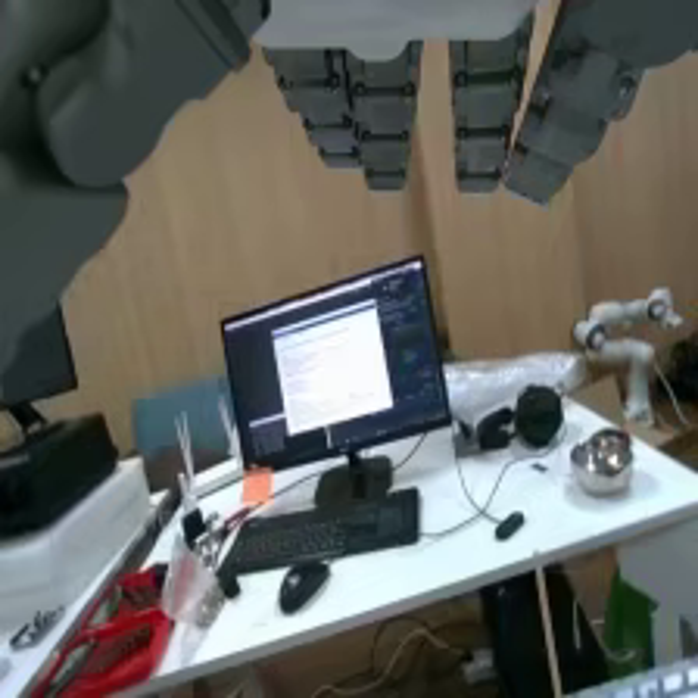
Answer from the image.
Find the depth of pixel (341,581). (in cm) It's roughly 81.8 cm from the lens.
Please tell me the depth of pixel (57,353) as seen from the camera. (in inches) Looks like 42.0 in.
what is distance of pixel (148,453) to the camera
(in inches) 99.0 in, roughly.
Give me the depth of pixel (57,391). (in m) Somewhere near 1.086 m.
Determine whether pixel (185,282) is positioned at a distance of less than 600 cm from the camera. Yes.
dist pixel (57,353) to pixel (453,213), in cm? Around 206.8 cm.
